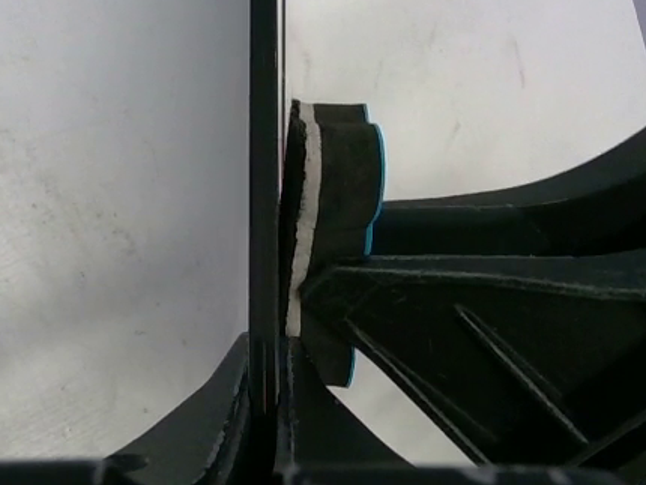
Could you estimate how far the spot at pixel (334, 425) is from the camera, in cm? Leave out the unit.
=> 8.7
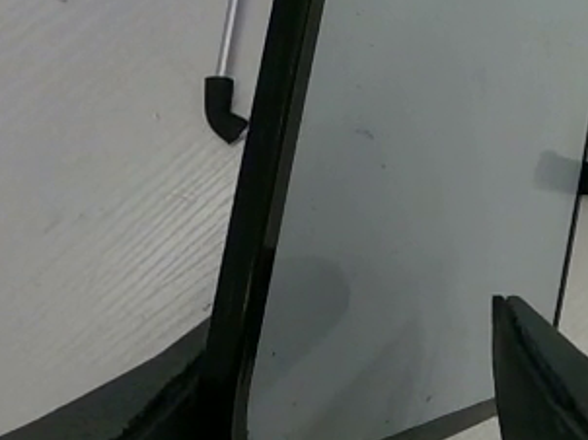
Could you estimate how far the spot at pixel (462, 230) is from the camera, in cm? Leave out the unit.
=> 19.0
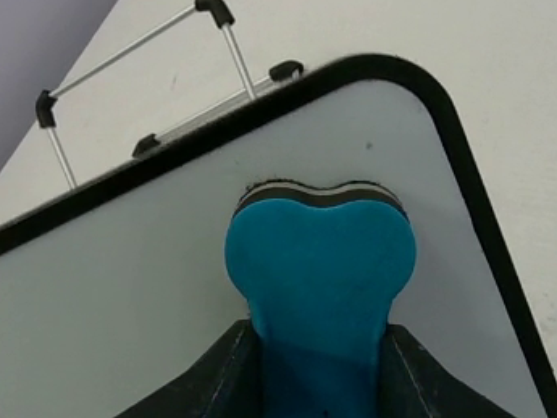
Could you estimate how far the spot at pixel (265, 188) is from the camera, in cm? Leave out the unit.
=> 13.3
